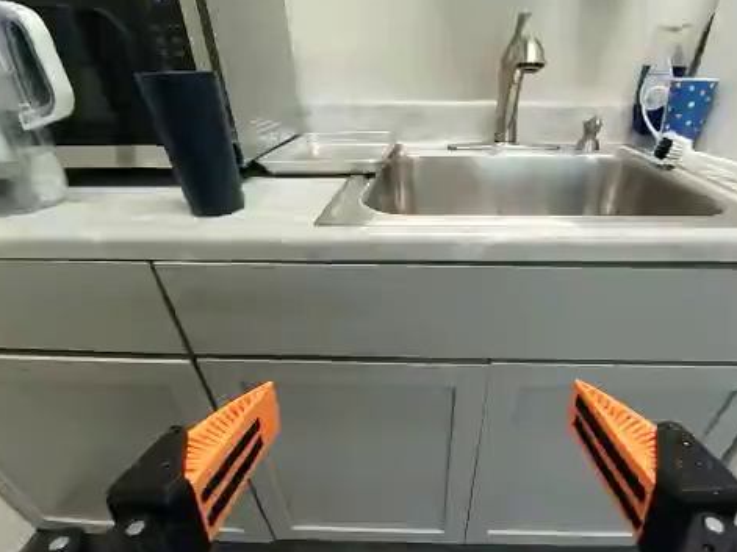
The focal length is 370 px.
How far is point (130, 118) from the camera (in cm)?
52.7
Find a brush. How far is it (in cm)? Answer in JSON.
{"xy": [676, 152], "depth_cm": 63.3}
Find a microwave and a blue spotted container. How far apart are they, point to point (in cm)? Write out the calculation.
Microwave: at (144, 0), depth ≈ 44.7 cm
Blue spotted container: at (693, 94), depth ≈ 68.2 cm
Offset in the image plane ≈ 86.1 cm
Depth offset = 68.2 - 44.7 = 23.5 cm
Straight-line distance = sqrt(offset in the image plane^2 + depth offset^2) = sqrt(86.1^2 + 23.5^2) = 89.2 cm
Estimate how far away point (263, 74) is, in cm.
63.1
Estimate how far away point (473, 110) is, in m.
0.842
